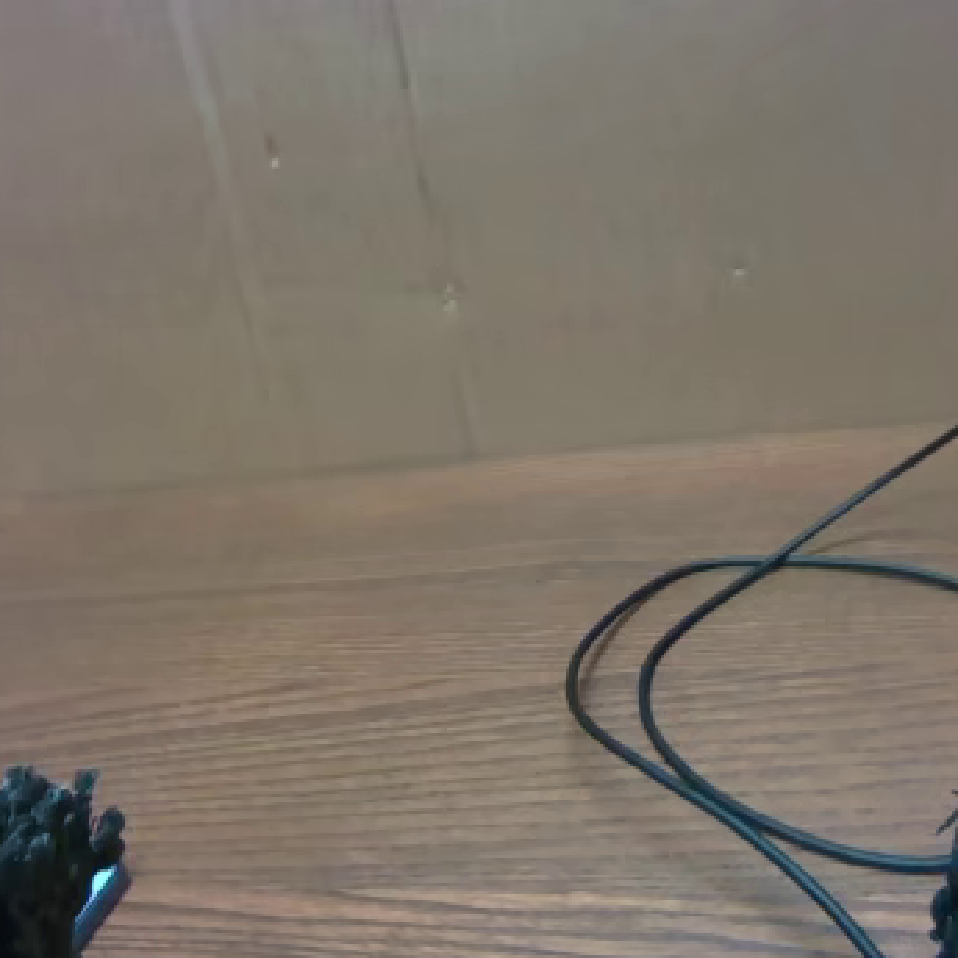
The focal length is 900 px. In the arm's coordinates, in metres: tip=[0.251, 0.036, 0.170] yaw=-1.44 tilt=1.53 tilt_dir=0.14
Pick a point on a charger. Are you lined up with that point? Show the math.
Charger: pixel (778, 559)
Going straight down, the gripper lands: below the picture
Gap right in the picture: about 0.099 m
Gap up in the picture: about 0.335 m
Picture right, in the arm's axes = (cos(yaw), sin(yaw)) = (cos(-1.44), sin(-1.44)) = (0.130, -0.991)
Picture up, in the arm's axes = (-sin(yaw), cos(yaw)) = (0.991, 0.130)
Move = gap right * picture right + gap up * picture up = 0.099 * (0.130, -0.991) + 0.335 * (0.991, 0.130) = (0.345, -0.055) m
Goal = tip + move = (0.251, 0.036) + (0.345, -0.055) = (0.596, -0.019) m
Length of the move = sqrt(0.345^2 + (-0.055)^2) = 0.349 m
Lined up (within 0.02 m)? 0.349 >= 0.02, so no
